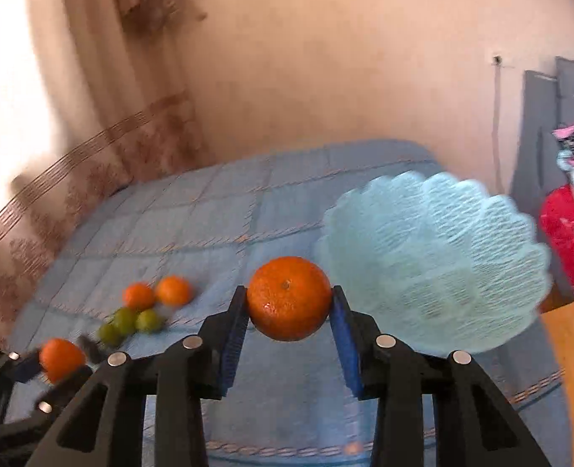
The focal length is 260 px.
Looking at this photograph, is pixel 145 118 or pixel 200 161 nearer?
pixel 145 118

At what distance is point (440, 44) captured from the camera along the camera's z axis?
0.746m

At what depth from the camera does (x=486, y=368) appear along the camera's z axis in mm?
139

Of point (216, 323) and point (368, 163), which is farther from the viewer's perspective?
point (368, 163)

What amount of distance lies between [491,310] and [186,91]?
1.278 m

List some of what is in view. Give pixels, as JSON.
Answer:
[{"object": "pale blue scalloped mesh bowl", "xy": [437, 260]}]

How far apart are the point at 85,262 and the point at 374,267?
1.623 ft

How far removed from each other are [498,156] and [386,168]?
3.980 feet

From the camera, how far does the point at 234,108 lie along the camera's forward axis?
107.8cm

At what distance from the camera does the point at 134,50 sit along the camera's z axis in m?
0.704

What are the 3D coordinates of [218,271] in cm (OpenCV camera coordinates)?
(-8.4, 4.7, 30.8)

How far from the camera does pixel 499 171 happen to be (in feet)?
3.497

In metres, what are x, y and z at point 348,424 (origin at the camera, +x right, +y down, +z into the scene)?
(0.044, 0.138, 0.145)

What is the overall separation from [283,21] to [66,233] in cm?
108.9

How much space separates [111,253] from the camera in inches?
15.10

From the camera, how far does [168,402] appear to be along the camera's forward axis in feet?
0.160

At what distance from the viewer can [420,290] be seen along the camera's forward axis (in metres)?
0.215

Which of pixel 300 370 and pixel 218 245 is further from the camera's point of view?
pixel 218 245
